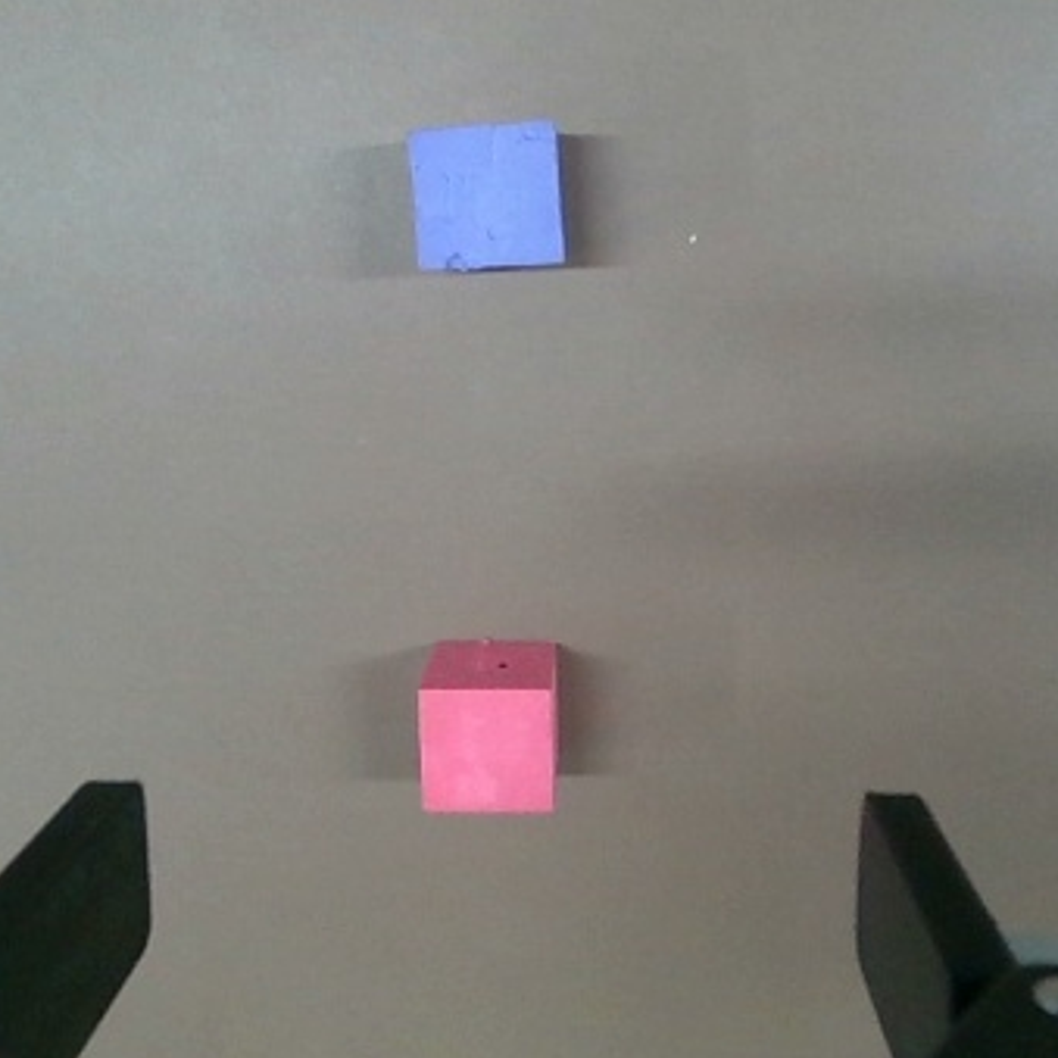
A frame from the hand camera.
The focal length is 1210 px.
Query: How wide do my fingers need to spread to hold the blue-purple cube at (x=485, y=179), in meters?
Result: 0.060 meters
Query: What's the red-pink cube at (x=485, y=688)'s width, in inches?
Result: 2.4 inches
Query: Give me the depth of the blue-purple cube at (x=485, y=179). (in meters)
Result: 0.504 meters
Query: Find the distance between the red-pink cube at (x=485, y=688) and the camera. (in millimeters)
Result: 543 millimeters
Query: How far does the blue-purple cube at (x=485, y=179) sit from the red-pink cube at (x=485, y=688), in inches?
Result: 8.8 inches
